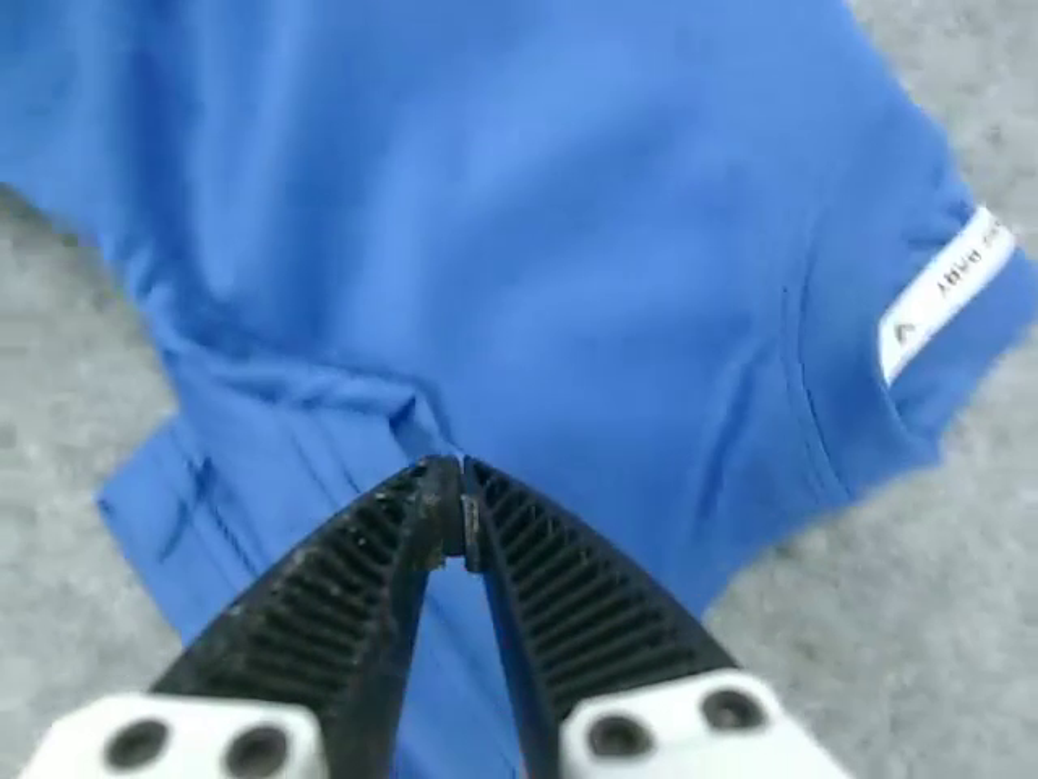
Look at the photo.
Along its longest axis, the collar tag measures 2 inches.
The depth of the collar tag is 7 inches.
